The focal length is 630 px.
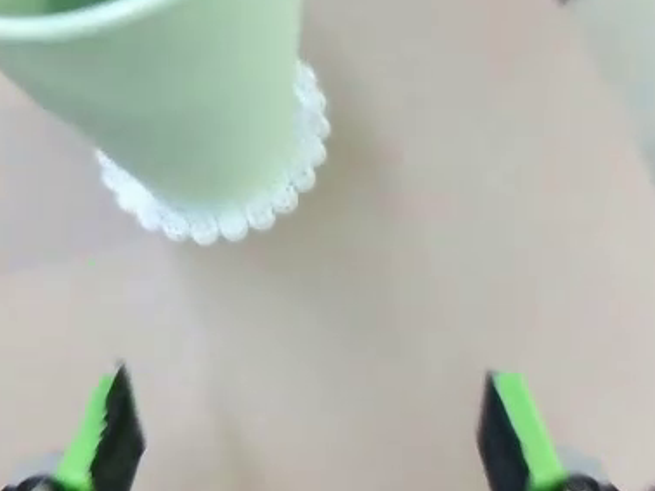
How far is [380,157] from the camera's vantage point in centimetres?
25.3

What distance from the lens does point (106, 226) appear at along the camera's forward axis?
247 millimetres

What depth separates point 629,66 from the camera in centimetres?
124.1

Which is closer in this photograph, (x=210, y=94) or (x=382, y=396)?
(x=210, y=94)

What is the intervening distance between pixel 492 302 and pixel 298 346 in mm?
78

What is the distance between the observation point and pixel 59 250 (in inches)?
9.62

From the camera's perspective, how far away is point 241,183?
0.207m

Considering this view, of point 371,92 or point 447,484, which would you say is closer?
point 447,484

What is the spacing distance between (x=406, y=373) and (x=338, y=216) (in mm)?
67

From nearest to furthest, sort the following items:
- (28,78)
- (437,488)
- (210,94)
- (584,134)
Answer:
(28,78), (210,94), (437,488), (584,134)

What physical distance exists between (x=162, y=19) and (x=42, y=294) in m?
0.182

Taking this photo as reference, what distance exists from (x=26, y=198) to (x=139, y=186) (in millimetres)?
52

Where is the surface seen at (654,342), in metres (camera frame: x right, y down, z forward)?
(0.138, 0.042, 0.239)

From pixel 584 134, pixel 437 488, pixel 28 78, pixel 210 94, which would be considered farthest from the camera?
pixel 584 134

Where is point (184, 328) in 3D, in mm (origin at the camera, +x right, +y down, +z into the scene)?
(-55, 33, 239)

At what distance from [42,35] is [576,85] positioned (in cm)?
23.5

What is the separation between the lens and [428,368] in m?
0.237

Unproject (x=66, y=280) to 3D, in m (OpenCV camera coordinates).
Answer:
(-0.106, 0.015, 0.242)

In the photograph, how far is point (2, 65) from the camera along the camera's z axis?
10.4 centimetres

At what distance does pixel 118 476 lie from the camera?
0.367 ft

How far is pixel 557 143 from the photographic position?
255mm

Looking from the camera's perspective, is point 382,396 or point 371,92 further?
point 371,92

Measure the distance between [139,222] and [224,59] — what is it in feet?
0.471
